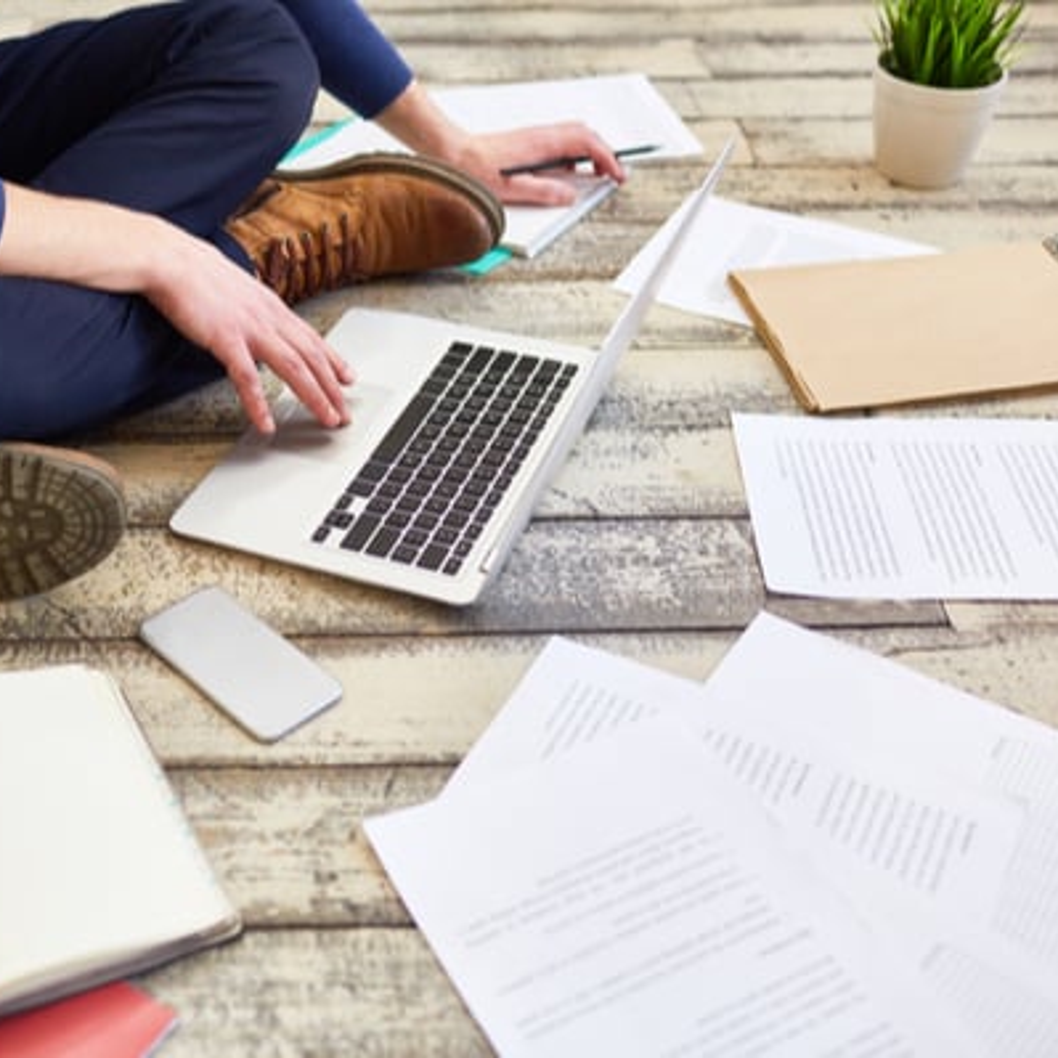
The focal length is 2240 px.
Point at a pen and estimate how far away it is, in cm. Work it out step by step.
Location: (579, 160)
Edges: (502, 173), (658, 147)
Span in pixels = √((658 − 502)² + (173 − 147)²) = 158 px
Real span ≈ 13.5 cm
Distance = focal length × real span / span in pixels = 2240 × 13.5 / 158 = 191.4 cm
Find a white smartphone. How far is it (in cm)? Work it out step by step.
Location: (239, 664)
Edges: (160, 611), (322, 711)
Span in pixels = √((322 − 160)² + (711 − 611)²) = 190 px
Real span ≈ 11.6 cm
Distance = focal length × real span / span in pixels = 2240 × 11.6 / 190 = 136.8 cm
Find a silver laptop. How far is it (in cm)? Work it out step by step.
Location: (420, 449)
Edges: (197, 539), (727, 157)
Span in pixels = √((727 − 197)² + (539 − 157)²) = 653 px
Real span ≈ 42.7 cm
Distance = focal length × real span / span in pixels = 2240 × 42.7 / 653 = 146.5 cm
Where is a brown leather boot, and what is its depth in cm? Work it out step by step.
Location: (364, 224)
Edges: (234, 237), (499, 205)
Span in pixels = √((499 − 234)² + (237 − 205)²) = 267 px
Real span ≈ 19.7 cm
Distance = focal length × real span / span in pixels = 2240 × 19.7 / 267 = 165.3 cm
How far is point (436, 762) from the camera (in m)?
1.30
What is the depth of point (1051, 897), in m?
1.21
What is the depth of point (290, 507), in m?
1.45
